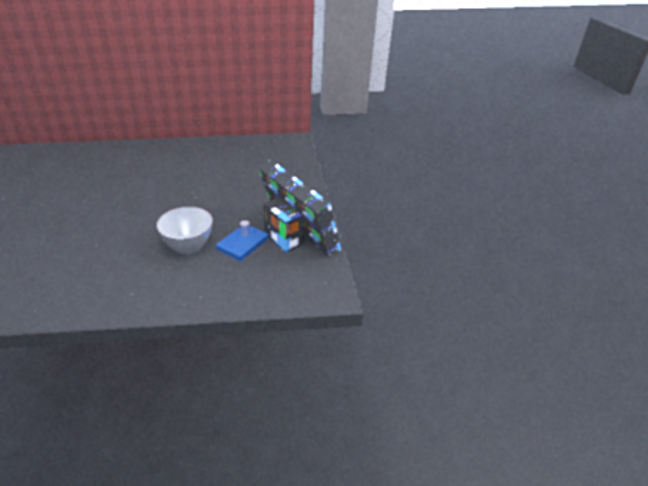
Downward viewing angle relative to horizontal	38 deg
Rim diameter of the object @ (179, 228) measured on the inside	85 mm
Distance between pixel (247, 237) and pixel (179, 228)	122 mm
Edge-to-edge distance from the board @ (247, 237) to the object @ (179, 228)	17 mm
